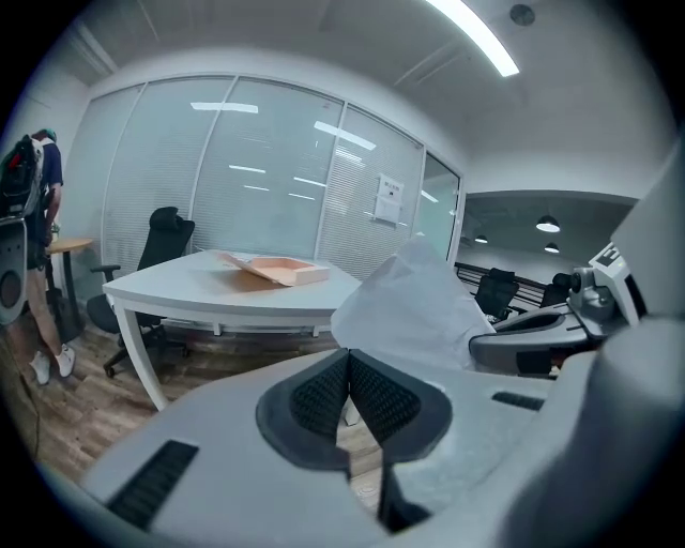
Identify whichever of point (282, 168) and point (411, 182) lies farther from the camera. Point (411, 182)
I want to know how far point (264, 139) is from point (358, 198). Report lengths in inches. No need to be exact. 39 in
What depth does the camera see point (366, 183) at? Report lengths in inches. No need to be exact. 58 in
what depth is point (197, 265) at
Report lengths in inches. No need to be exact. 23 in
